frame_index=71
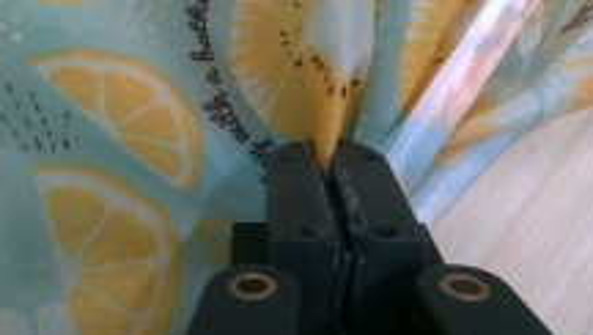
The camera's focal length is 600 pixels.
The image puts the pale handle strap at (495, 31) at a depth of 4 inches.
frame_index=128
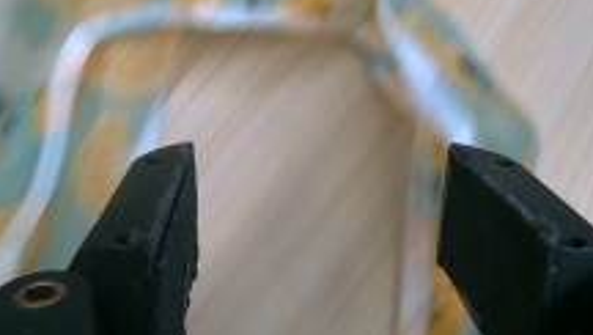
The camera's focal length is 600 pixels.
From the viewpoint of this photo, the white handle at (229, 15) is 8 inches away.
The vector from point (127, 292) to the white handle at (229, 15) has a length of 5 inches.
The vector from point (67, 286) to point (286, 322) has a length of 4 inches.
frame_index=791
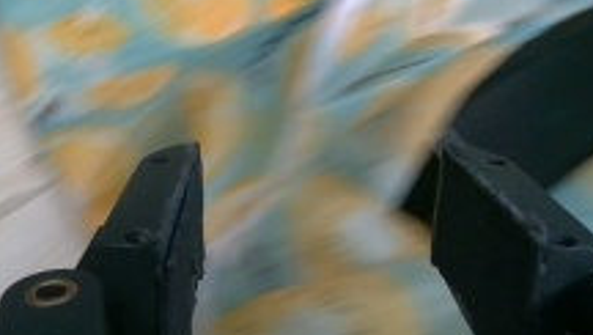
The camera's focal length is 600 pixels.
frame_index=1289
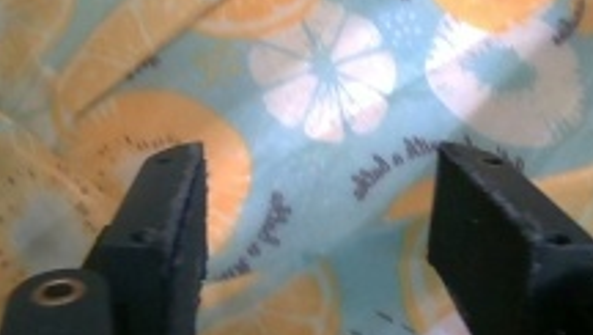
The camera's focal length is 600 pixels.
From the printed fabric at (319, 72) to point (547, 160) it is 3 inches.
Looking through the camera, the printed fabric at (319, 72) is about 6 inches away.
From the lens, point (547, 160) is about 7 inches away.
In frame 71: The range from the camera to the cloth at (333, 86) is 4 inches.
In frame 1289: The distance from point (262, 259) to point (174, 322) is 3 inches.
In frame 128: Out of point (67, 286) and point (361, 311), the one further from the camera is point (361, 311).
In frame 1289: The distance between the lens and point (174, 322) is 3 inches.
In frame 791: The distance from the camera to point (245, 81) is 9 inches.
